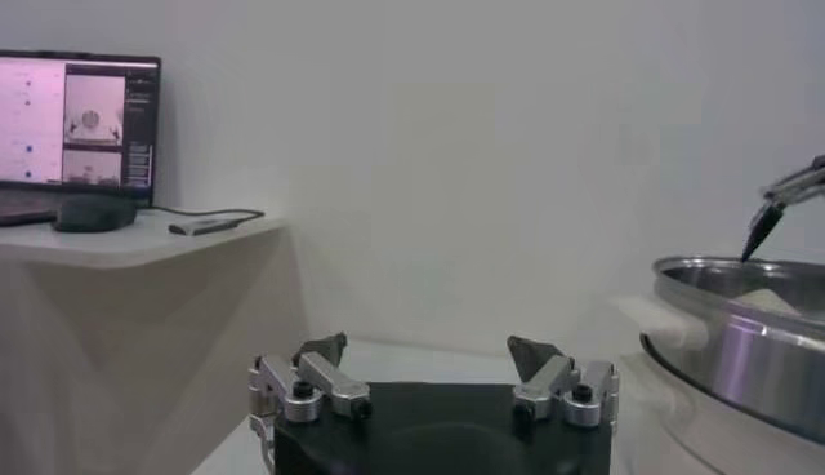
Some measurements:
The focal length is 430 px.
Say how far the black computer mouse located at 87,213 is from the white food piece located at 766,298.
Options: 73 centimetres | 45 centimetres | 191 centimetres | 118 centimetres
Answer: 73 centimetres
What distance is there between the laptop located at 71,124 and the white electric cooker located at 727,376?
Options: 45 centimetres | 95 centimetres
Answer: 95 centimetres
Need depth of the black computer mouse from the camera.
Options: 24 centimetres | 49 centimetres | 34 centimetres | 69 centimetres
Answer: 49 centimetres
